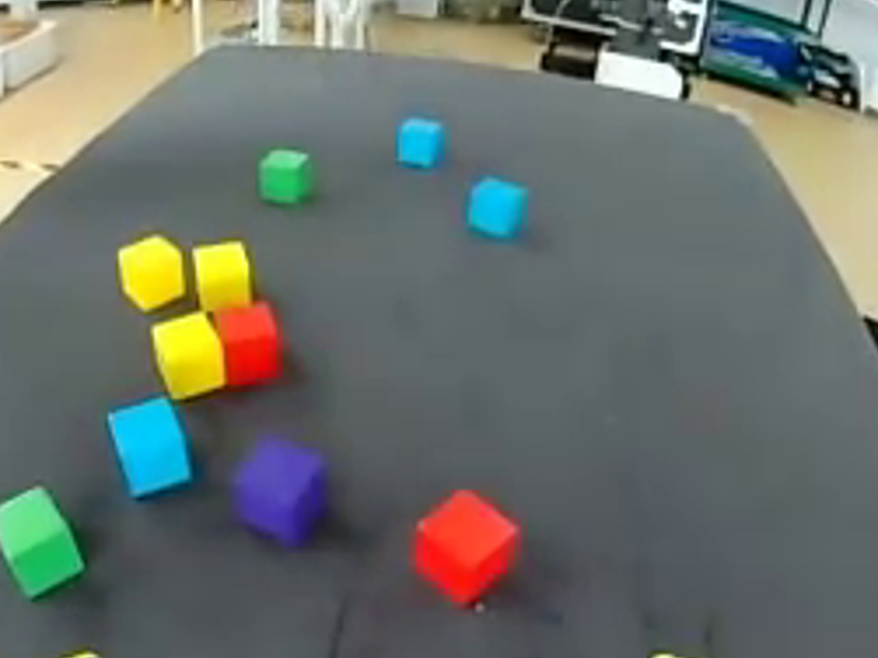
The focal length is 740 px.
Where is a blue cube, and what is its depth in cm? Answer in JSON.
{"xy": [145, 432], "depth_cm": 32.1}
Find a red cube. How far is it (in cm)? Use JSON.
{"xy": [463, 547], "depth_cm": 29.0}
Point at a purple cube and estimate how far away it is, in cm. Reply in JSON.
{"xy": [285, 477], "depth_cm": 30.7}
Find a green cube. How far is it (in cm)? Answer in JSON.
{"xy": [36, 540], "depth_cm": 27.0}
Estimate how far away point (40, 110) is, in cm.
271.7
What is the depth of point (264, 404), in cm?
38.0
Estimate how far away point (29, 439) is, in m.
0.350
